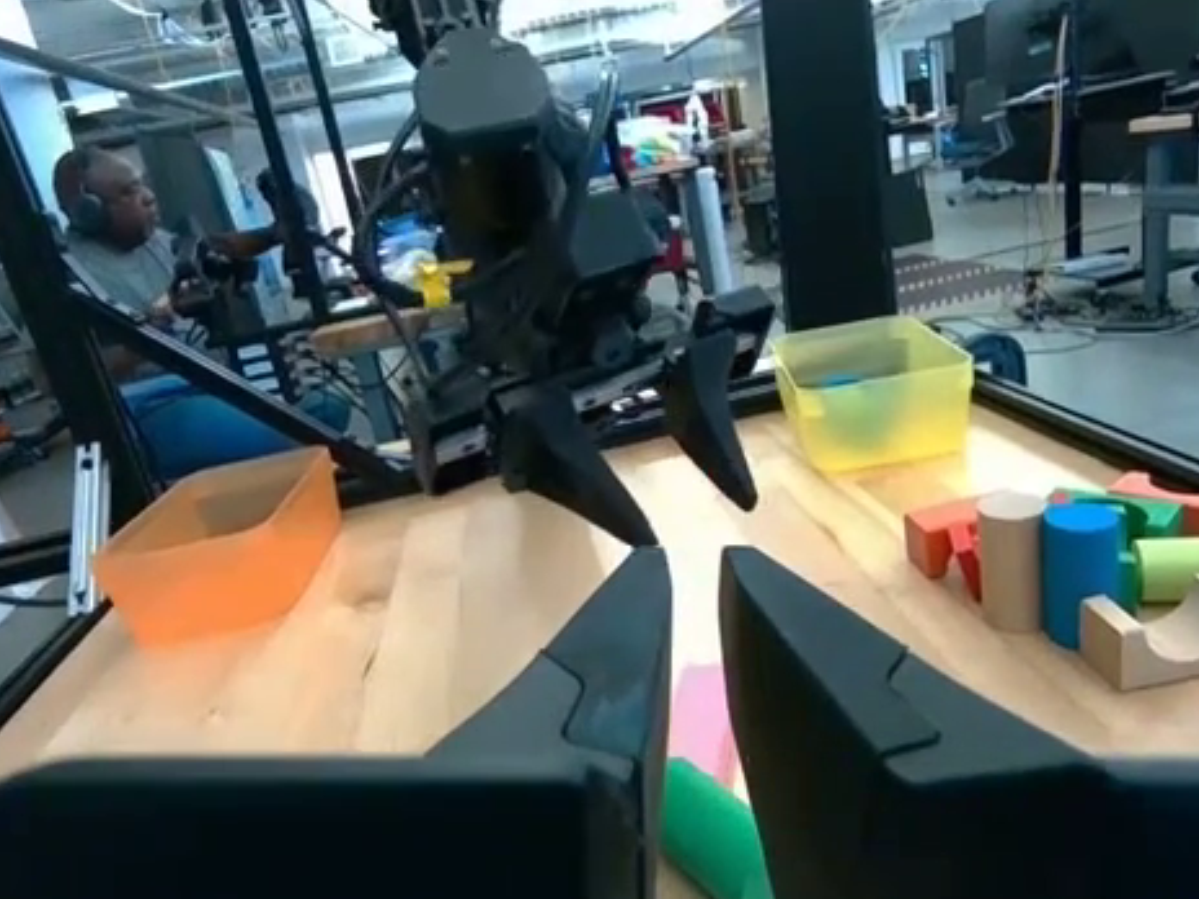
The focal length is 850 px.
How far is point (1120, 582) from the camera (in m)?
0.372
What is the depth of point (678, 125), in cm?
431.9
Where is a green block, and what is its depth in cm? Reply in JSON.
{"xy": [1153, 515], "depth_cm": 41.2}
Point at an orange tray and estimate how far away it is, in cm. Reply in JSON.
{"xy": [205, 569], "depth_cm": 55.4}
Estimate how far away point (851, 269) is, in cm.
302.4
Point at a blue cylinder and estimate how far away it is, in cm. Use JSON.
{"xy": [1084, 525], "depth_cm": 36.1}
